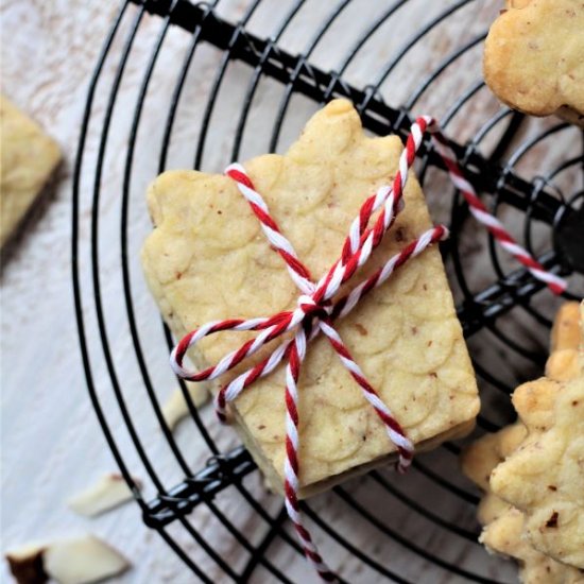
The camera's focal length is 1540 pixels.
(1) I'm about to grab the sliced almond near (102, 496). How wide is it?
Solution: 0.2 inches
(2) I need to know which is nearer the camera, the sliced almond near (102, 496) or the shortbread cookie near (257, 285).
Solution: the shortbread cookie
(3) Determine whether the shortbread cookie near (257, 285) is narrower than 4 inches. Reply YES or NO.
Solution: YES
